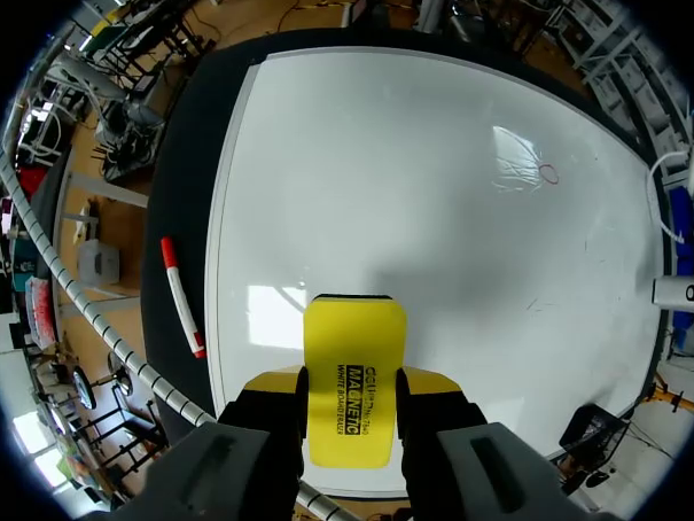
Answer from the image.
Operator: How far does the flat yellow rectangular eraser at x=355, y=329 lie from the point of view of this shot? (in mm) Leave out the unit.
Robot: 100
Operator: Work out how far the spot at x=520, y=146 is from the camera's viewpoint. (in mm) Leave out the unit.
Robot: 206
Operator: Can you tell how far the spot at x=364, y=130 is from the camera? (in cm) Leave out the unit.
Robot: 21.9
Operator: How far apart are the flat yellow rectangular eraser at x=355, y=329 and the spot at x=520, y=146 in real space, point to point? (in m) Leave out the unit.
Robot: 0.278
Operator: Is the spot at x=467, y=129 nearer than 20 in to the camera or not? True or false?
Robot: true
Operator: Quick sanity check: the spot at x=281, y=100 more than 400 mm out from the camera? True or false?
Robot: false
